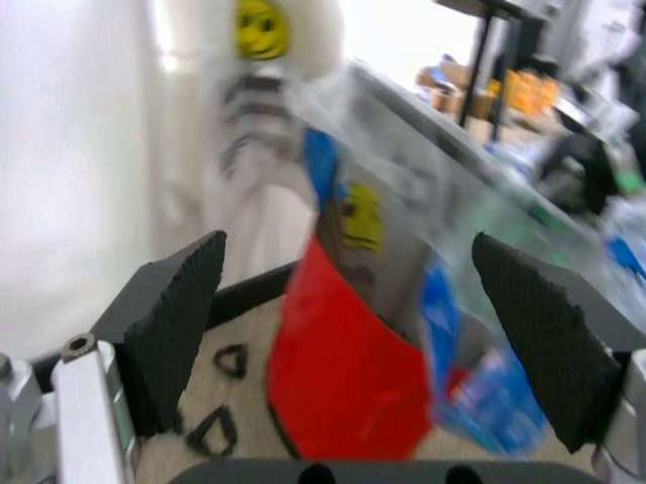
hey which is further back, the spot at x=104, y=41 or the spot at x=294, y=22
The spot at x=294, y=22
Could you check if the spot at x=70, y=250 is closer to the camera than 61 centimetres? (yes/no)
Yes
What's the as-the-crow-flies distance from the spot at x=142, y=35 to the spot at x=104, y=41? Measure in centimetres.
3.8 centimetres
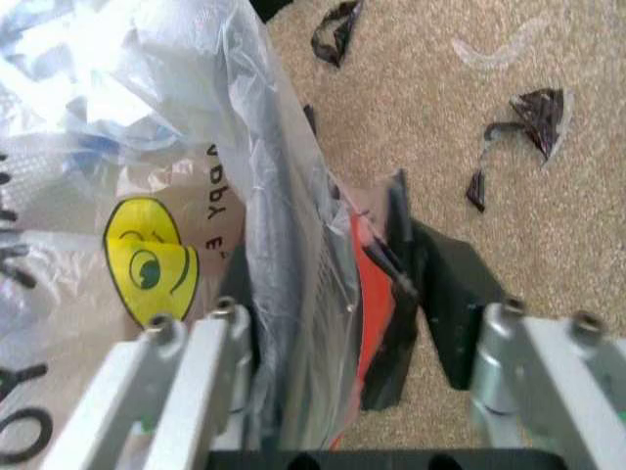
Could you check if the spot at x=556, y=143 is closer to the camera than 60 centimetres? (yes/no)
Yes
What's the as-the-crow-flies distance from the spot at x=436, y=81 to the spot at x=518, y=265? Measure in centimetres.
15.6 centimetres
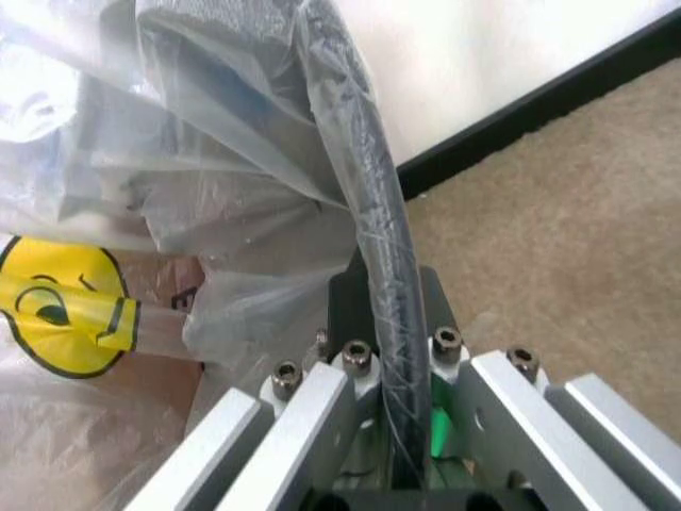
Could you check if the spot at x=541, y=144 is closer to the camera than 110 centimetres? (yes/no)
Yes
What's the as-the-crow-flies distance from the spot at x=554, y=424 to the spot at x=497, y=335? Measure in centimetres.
34.9 centimetres
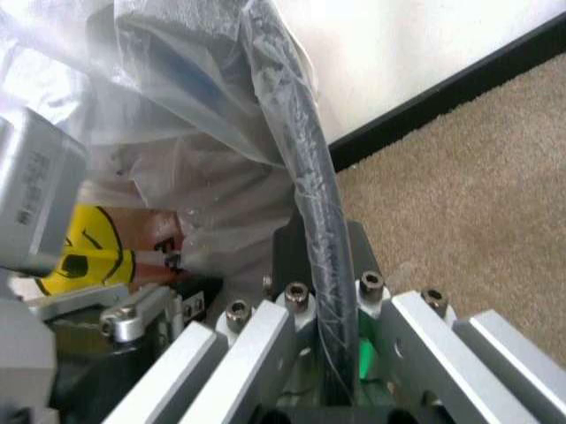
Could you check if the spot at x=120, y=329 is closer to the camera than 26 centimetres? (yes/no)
Yes
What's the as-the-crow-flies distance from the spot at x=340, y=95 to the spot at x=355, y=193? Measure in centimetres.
13.6 centimetres
